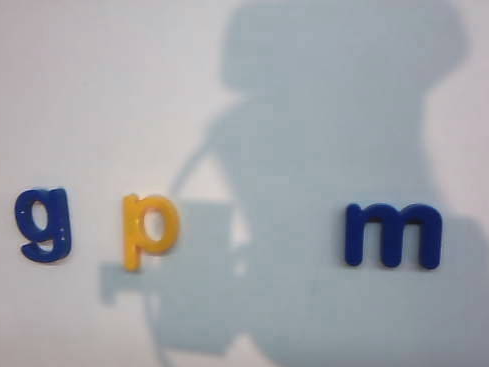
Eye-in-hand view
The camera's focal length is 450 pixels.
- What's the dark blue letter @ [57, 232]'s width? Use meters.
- Around 0.023 m, I'd say.
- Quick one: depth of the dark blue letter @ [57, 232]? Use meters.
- About 0.197 m.
